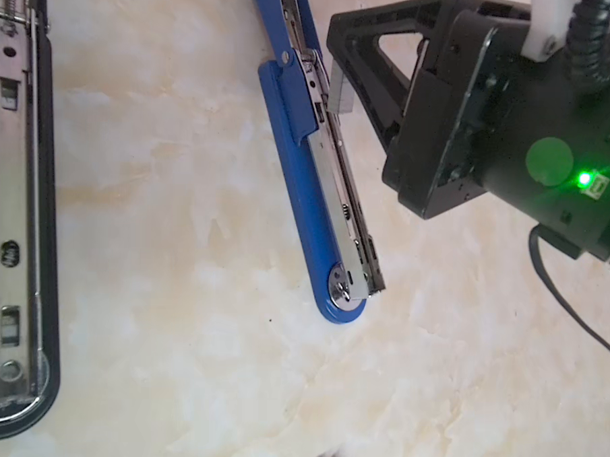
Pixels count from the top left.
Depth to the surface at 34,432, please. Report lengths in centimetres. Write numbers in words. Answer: Nineteen centimetres.
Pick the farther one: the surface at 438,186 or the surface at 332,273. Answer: The surface at 332,273.
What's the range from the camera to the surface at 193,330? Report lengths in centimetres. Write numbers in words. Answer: Twenty-three centimetres.
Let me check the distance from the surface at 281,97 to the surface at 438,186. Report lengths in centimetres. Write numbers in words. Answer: Fourteen centimetres.
